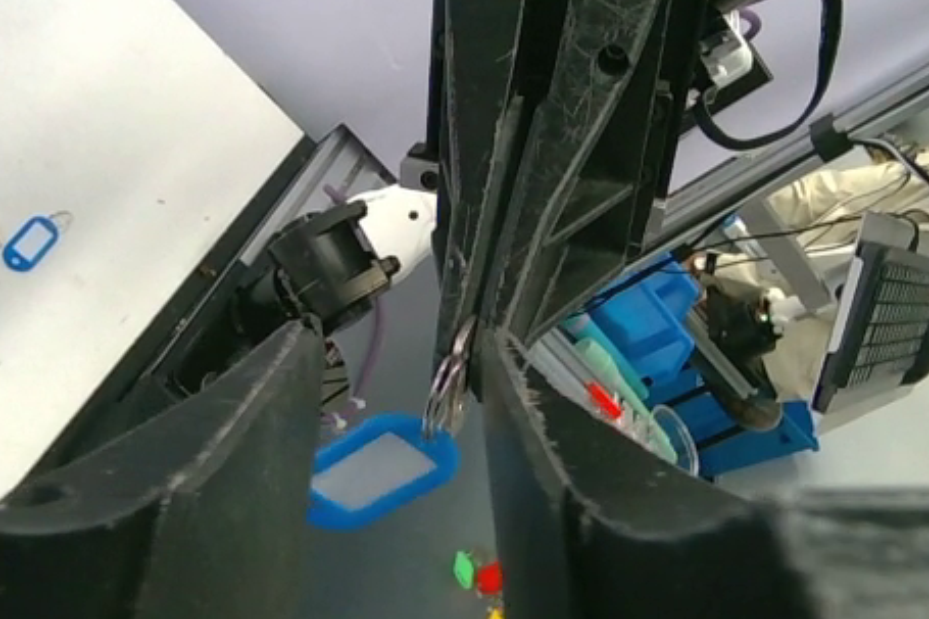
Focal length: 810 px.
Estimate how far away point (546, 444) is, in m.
0.089
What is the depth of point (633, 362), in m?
1.146
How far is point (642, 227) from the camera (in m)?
0.223
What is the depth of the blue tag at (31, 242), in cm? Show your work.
Actual span: about 4.5 cm
Opposite edges: (8, 266), (53, 221)
Span in pixels = sqrt((53 - 8)^2 + (266 - 221)^2) = 64 px
Distance = focal length * actual span / span in pixels = 810 * 4.5 / 64 = 57.0 cm
